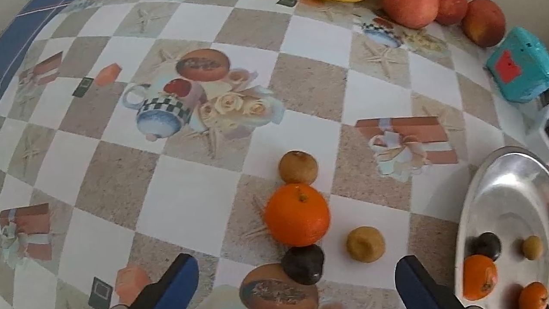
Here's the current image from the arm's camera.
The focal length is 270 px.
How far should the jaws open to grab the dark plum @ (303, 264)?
2.7 centimeters

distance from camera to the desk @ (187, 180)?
18.3 centimeters

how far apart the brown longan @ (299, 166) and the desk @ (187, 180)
8.2 centimeters

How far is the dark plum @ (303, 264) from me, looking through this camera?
15.7 centimeters

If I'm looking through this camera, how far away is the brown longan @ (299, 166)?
17.3 centimeters

